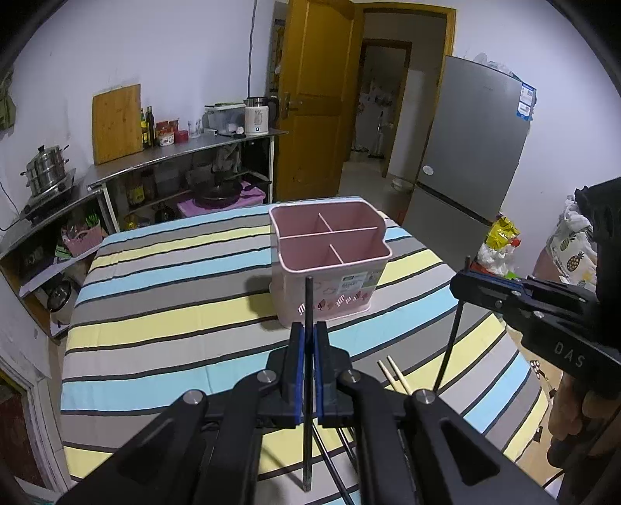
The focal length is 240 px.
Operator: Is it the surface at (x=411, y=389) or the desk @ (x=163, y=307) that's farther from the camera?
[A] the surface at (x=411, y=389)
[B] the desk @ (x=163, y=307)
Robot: B
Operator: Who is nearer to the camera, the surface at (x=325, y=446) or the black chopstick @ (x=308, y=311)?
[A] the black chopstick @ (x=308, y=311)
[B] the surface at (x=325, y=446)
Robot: A
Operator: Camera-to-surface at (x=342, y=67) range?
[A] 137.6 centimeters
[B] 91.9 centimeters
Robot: A
